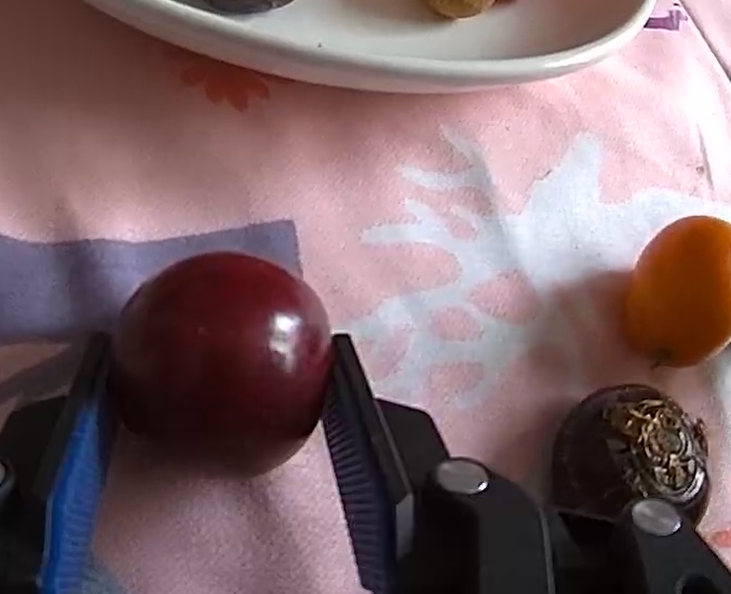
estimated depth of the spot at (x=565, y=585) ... 78 mm.
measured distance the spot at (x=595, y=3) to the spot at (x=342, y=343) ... 152 mm.
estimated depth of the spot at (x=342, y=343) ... 118 mm.
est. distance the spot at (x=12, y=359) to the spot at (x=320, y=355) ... 63 mm.
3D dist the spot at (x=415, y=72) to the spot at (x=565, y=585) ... 104 mm.
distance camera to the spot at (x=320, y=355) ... 110 mm.
